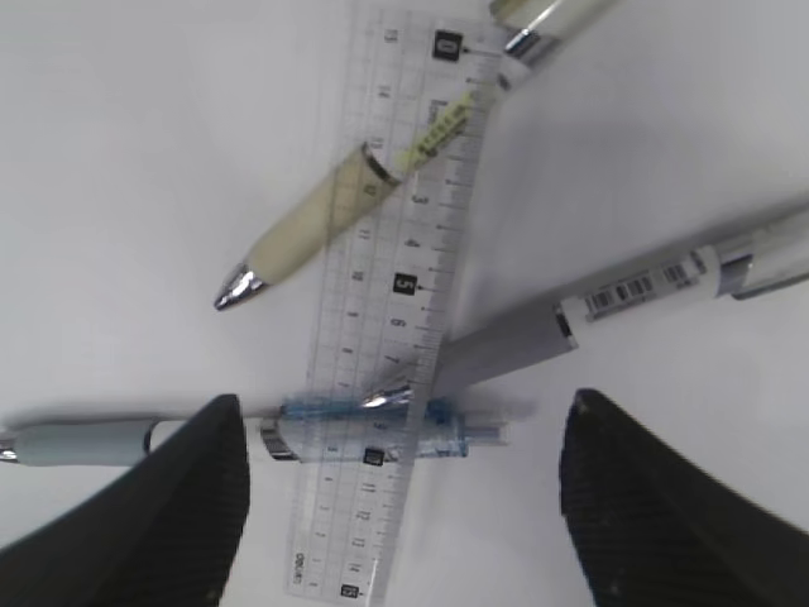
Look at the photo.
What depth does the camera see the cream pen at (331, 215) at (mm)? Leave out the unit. 133
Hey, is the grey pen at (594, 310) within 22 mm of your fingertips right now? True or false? false
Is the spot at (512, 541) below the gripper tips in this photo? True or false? true
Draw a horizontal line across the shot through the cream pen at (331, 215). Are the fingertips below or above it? below
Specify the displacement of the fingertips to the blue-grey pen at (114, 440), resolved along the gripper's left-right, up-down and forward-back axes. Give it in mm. 77 to the left, 36 down, 38 forward
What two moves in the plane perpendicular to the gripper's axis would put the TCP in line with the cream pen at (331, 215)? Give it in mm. 14 to the left, 31 up
